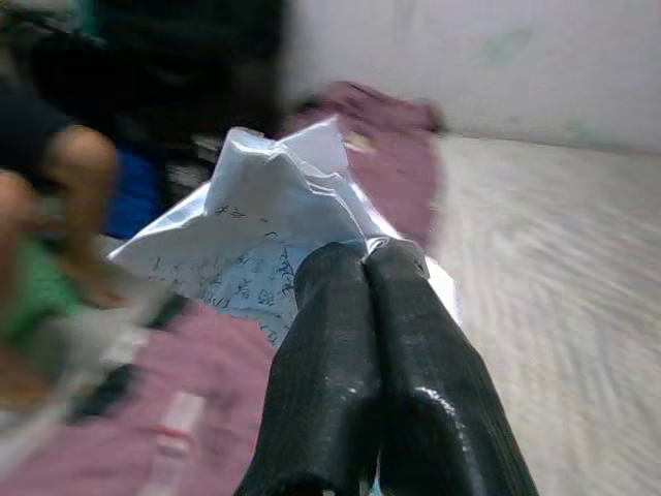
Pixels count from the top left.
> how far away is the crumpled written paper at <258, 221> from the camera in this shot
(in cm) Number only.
10.1
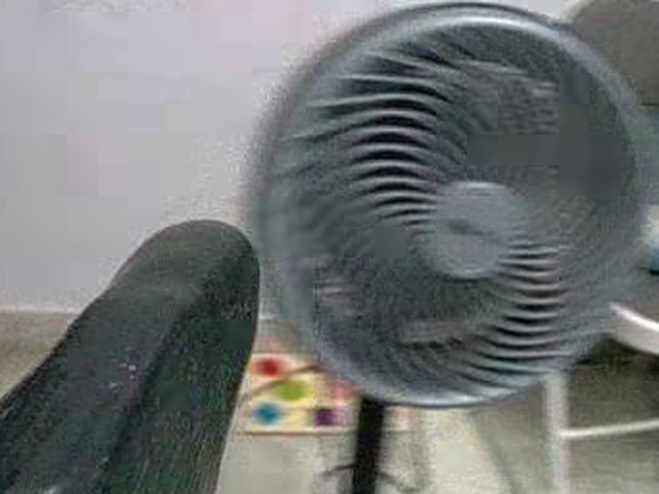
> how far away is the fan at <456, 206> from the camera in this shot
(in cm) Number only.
45.5
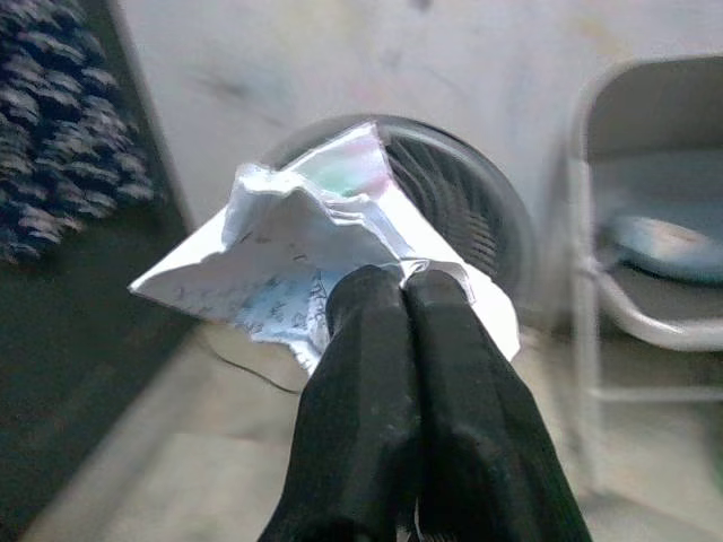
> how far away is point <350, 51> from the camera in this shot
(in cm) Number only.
98.1
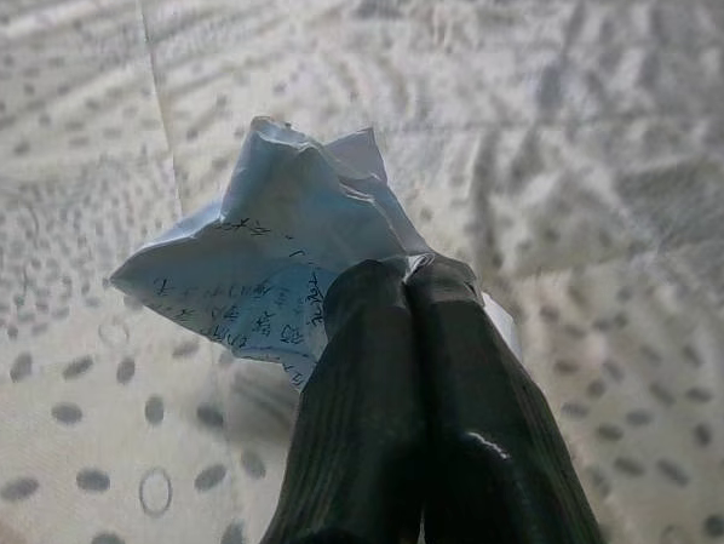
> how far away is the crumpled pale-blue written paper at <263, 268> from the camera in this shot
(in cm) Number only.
10.7
